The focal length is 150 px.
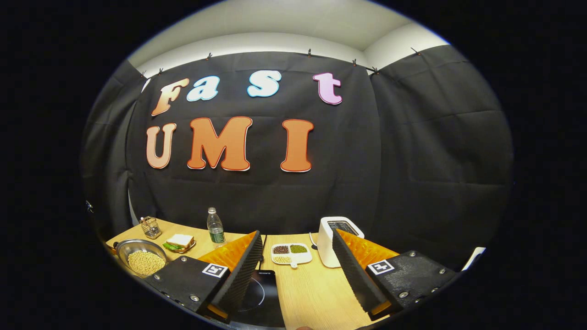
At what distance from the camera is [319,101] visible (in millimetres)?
707

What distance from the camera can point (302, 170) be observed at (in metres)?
0.734

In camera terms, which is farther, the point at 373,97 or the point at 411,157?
the point at 373,97

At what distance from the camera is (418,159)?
59.2 centimetres

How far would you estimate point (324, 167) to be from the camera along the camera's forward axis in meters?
0.745

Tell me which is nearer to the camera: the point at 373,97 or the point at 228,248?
the point at 228,248

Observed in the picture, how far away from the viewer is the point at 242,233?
2.435ft

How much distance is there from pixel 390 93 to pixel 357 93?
9.84 inches

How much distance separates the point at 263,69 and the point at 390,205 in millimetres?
1168

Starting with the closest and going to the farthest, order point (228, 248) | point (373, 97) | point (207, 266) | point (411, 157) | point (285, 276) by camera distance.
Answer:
point (207, 266), point (228, 248), point (285, 276), point (411, 157), point (373, 97)

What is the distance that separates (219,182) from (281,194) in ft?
1.046

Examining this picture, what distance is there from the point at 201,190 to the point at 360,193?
0.870m

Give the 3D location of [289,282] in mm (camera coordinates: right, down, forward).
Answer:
(-3, 367, 366)

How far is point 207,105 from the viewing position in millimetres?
644

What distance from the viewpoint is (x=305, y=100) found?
698mm

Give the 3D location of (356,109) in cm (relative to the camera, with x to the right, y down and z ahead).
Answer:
(38.2, -45.6, 73.3)

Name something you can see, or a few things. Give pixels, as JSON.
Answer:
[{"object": "induction cooktop", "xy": [257, 298]}]

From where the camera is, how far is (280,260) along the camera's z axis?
480 mm
